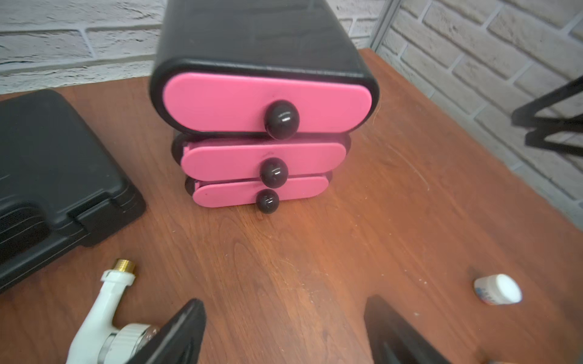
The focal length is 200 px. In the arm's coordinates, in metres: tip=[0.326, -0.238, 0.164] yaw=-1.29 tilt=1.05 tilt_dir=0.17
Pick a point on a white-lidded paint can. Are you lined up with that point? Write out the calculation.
White-lidded paint can: at (498, 294)
Going straight down, the gripper lands at: (260, 316)
Error right in the picture: about 0.306 m
Error up in the picture: about 0.022 m
Picture right, in the arm's axes = (cos(yaw), sin(yaw)) = (cos(-1.29), sin(-1.29)) = (0.277, -0.961)
Picture up, in the arm's axes = (-sin(yaw), cos(yaw)) = (0.961, 0.277)
Move = error right * picture right + error up * picture up = 0.306 * (0.277, -0.961) + 0.022 * (0.961, 0.277) = (0.106, -0.288) m
Goal = tip + move = (0.326, -0.238) + (0.106, -0.288) = (0.432, -0.526) m
Distance to move = sqrt(0.106^2 + (-0.288)^2) = 0.307 m
Lined up (within 0.02 m)? 0.307 >= 0.02, so no
